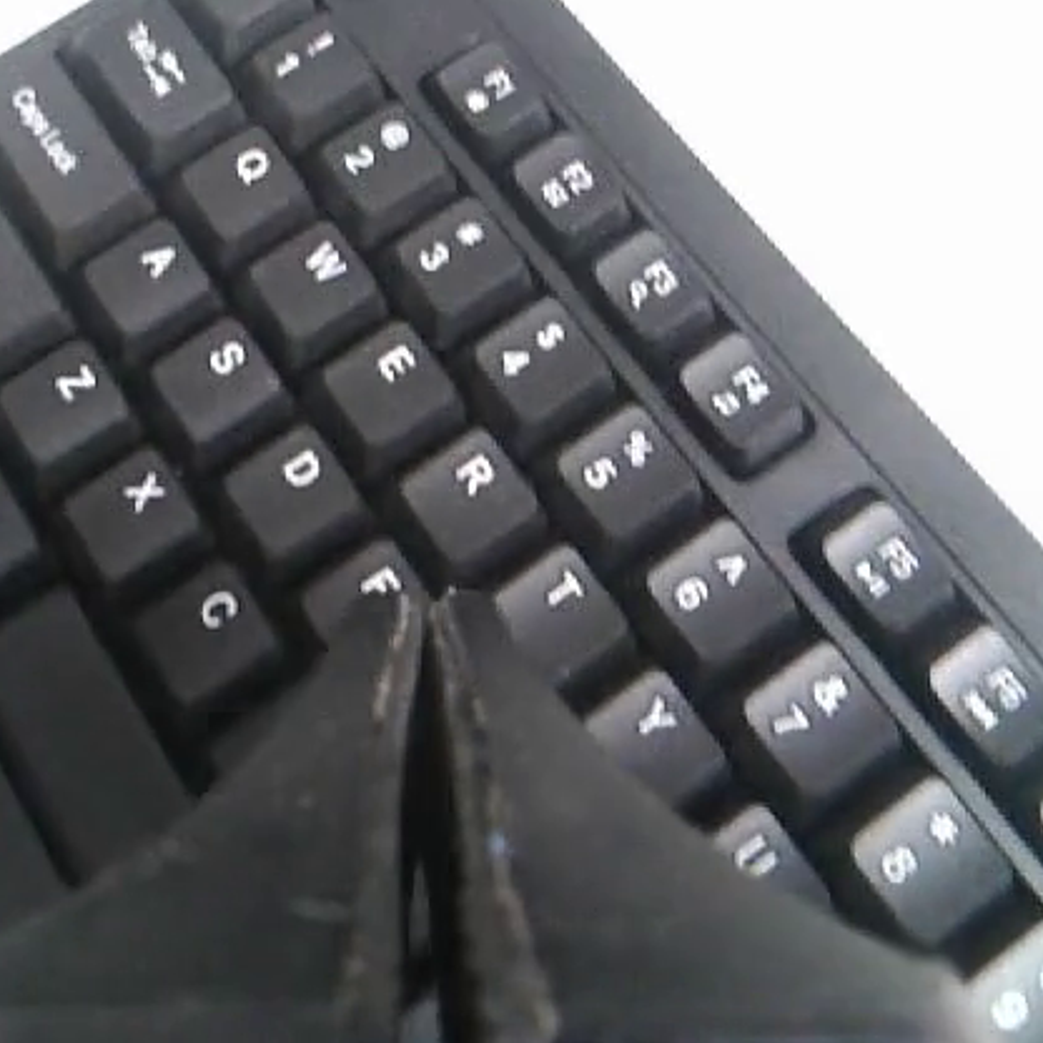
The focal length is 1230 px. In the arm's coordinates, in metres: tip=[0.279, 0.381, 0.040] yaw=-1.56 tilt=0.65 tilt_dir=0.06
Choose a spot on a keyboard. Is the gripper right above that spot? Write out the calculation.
Keyboard: pixel (299, 287)
Spot straight below the gripper: (422, 751)
Gap right in the image ≈ -0.017 m
Gap up in the image ≈ 0.061 m
Image right, in the arm's axes = (cos(yaw), sin(yaw)) = (cos(-1.56), sin(-1.56)) = (0.011, -1.000)
Image up, in the arm's axes = (-sin(yaw), cos(yaw)) = (1.000, 0.011)
Move = gap right * image right + gap up * image up = -0.017 * (0.011, -1.000) + 0.061 * (1.000, 0.011) = (0.061, 0.018) m
Target = tip + move = (0.279, 0.381) + (0.061, 0.018) = (0.340, 0.399) m
Length of the move = sqrt(0.061^2 + 0.018^2) = 0.064 m
Lined up (within 0.02 m)? 0.064 >= 0.02, so no
